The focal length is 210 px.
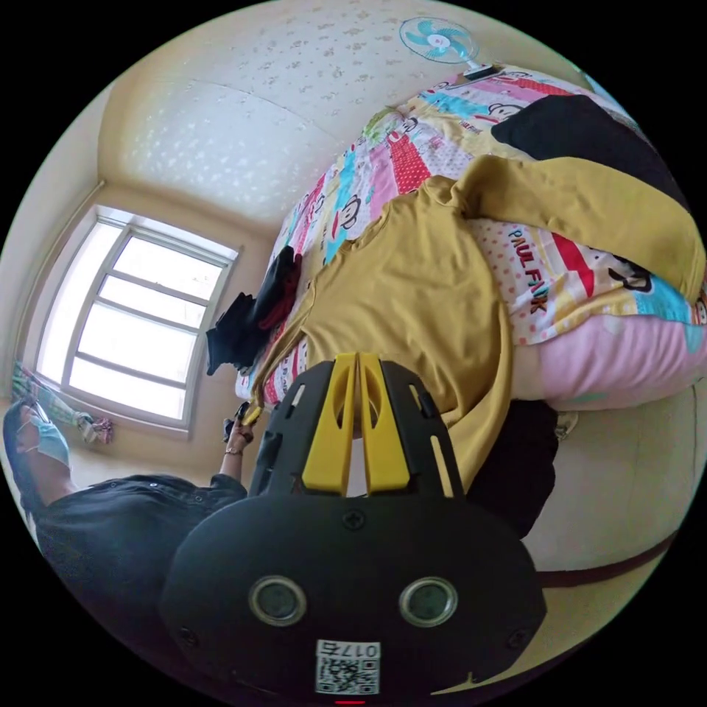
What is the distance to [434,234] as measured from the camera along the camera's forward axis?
12.65 inches

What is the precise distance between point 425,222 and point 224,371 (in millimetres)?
1971

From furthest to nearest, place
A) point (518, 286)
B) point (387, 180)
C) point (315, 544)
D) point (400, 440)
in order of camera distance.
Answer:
point (387, 180), point (518, 286), point (400, 440), point (315, 544)

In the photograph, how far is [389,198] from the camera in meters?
0.501

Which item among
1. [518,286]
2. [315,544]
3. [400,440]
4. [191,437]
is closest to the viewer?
[315,544]

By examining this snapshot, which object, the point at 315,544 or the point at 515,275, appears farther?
the point at 515,275

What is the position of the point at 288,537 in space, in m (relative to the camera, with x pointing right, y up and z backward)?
(-0.017, -0.045, -0.039)

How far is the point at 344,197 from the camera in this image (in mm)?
758

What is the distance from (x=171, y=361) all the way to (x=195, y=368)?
10.40 inches

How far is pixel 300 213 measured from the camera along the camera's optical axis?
129.8 centimetres

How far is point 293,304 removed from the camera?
0.804 m

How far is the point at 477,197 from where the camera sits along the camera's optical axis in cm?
26.1

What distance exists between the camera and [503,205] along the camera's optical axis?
0.230 m

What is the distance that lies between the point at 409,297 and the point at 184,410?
6.674 ft

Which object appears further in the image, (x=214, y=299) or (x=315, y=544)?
(x=214, y=299)

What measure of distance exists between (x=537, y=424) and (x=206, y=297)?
8.015 ft

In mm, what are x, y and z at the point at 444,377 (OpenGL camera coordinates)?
(118, -23, -261)

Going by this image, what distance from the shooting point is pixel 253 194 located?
1405mm

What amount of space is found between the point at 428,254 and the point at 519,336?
0.694ft

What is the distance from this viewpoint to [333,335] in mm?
466

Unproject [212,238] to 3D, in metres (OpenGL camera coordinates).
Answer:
(-1.464, 1.244, -1.599)

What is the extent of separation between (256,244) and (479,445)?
2481mm

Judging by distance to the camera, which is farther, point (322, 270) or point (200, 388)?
point (200, 388)
